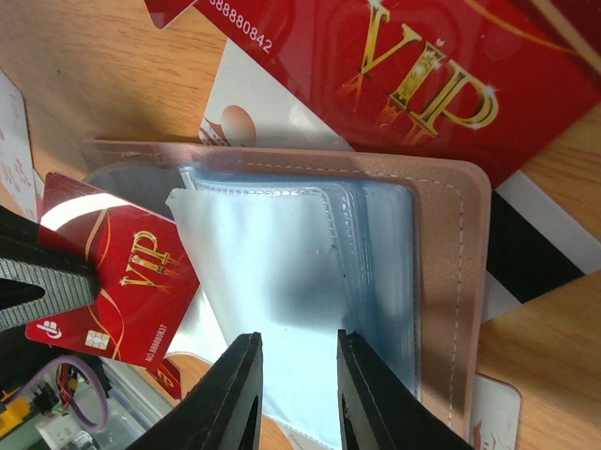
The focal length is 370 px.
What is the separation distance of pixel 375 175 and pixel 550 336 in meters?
0.047

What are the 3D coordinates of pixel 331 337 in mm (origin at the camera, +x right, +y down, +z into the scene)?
(9, 31, 100)

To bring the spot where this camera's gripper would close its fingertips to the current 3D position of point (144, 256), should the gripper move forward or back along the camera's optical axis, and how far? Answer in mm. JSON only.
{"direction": "forward", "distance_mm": 30}

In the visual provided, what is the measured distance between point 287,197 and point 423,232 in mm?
31

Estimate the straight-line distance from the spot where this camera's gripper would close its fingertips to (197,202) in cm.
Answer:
5.1

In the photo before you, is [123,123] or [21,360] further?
[21,360]

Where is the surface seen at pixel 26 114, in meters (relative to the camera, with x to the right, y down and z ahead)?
(-0.141, -0.056, 0.190)

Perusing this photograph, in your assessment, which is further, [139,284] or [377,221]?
[139,284]

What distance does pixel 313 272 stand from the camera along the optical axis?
0.093 meters

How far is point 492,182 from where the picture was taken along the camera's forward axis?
0.065 metres

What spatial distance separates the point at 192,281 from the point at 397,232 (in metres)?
0.084

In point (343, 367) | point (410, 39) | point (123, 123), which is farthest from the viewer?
point (123, 123)

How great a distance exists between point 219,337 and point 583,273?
0.396 ft

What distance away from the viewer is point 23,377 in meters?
0.373

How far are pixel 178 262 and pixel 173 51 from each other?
67mm

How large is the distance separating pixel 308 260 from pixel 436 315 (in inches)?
1.26

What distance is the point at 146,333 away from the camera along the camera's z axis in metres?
0.147

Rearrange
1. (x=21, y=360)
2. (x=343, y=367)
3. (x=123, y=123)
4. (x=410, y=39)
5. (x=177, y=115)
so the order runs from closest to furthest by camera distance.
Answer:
1. (x=410, y=39)
2. (x=343, y=367)
3. (x=177, y=115)
4. (x=123, y=123)
5. (x=21, y=360)

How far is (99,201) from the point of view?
115 millimetres

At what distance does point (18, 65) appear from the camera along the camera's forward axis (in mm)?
169

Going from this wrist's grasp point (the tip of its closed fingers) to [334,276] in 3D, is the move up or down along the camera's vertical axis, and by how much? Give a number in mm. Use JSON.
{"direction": "up", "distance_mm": 21}

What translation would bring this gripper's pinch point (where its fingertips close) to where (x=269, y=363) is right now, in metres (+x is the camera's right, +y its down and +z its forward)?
(-0.010, 0.013, 0.027)

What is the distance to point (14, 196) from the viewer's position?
0.278m

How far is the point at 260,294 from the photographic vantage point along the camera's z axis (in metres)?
0.108

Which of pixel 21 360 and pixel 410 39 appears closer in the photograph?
pixel 410 39

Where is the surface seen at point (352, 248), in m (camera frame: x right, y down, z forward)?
(0.012, 0.006, 0.083)

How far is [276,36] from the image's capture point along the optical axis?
78 mm
